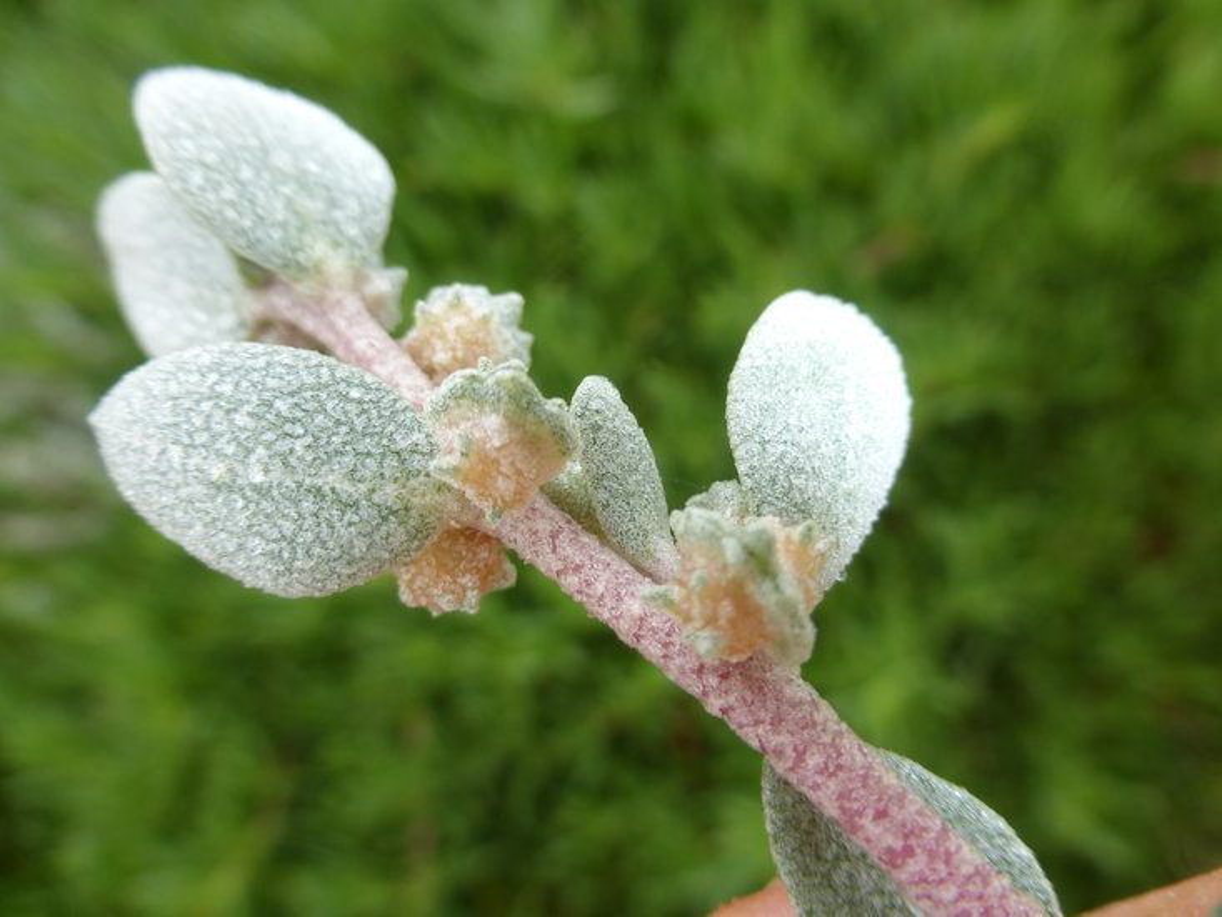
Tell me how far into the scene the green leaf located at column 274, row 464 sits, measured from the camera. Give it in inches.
2.2
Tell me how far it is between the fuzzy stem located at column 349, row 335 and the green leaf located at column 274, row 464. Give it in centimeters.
0.9
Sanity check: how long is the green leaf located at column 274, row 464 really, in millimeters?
11
